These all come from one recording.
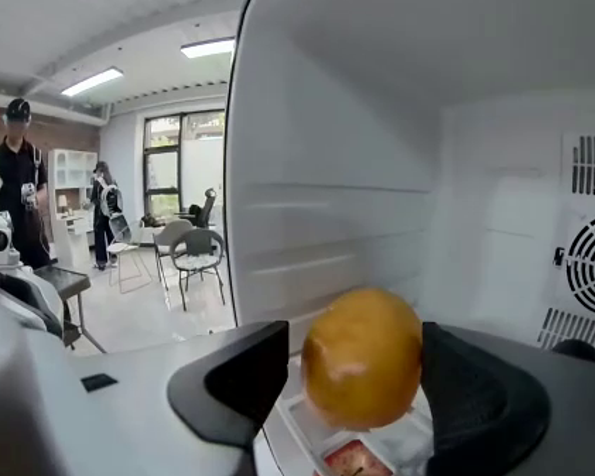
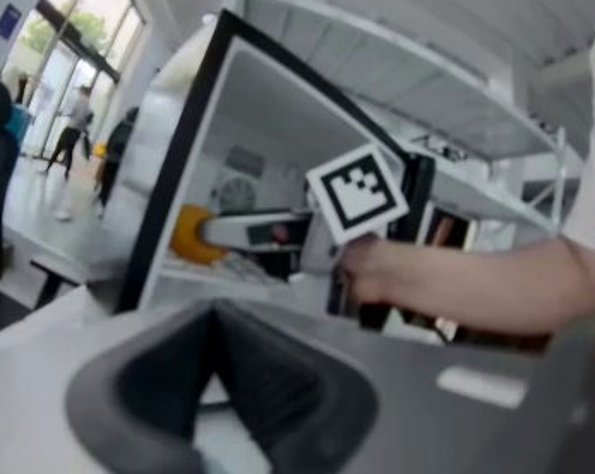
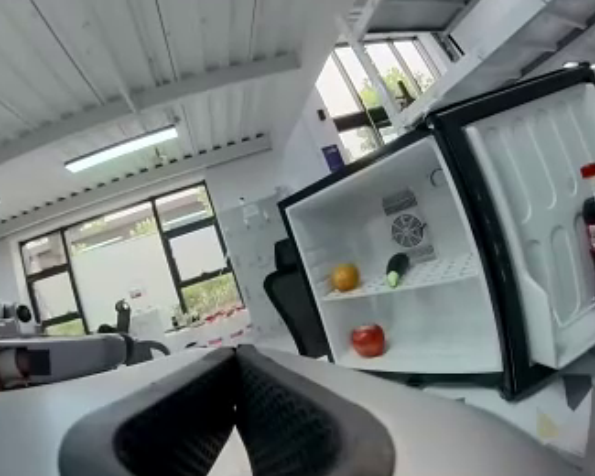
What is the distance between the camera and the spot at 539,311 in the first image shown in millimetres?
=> 106 millimetres.
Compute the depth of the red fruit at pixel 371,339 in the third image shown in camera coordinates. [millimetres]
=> 635 millimetres.
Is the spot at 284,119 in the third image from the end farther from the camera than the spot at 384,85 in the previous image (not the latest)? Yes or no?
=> No.
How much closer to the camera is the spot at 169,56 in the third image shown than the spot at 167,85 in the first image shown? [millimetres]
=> 1184 millimetres.
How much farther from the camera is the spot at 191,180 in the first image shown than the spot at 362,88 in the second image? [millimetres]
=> 2328 millimetres.
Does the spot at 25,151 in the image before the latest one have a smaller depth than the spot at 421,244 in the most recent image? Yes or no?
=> No.
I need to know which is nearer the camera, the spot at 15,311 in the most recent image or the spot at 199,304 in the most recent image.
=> The spot at 15,311 in the most recent image.
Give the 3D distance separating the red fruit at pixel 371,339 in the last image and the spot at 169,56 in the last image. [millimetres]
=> 2328 millimetres.
